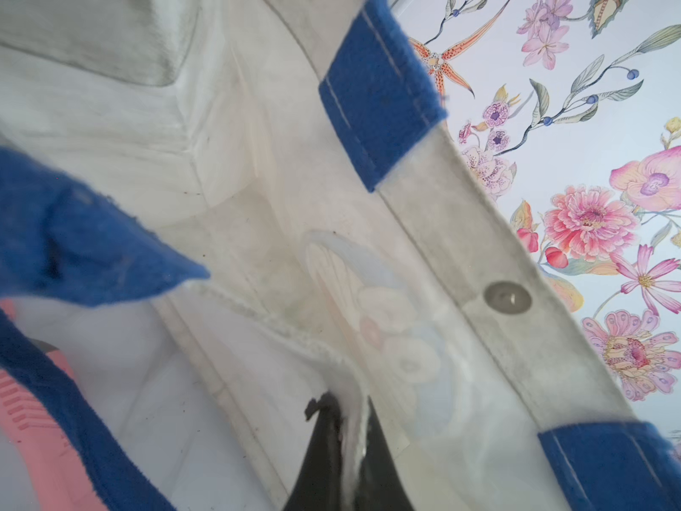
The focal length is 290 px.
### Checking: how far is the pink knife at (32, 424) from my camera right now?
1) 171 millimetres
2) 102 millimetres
1

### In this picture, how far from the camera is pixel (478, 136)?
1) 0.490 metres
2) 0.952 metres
1

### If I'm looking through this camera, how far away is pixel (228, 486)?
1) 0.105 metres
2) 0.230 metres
2

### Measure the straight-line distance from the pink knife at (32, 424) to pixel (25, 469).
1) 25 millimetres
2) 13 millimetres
1

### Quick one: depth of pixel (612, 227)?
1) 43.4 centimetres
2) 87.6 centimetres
1

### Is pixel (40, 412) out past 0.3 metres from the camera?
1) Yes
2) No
2

